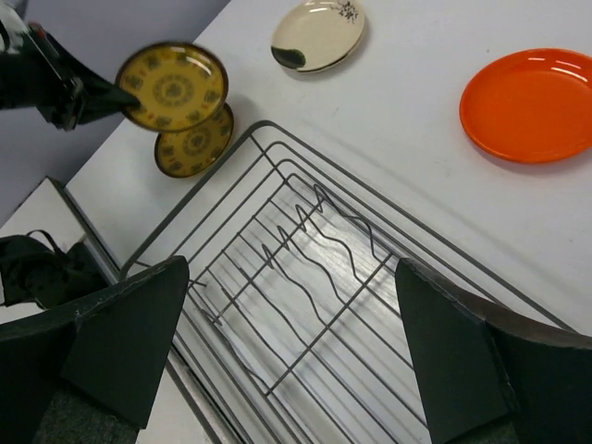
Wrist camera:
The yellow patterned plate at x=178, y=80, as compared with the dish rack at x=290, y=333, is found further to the left in the image.
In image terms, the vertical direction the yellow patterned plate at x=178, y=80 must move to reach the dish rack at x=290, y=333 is down.
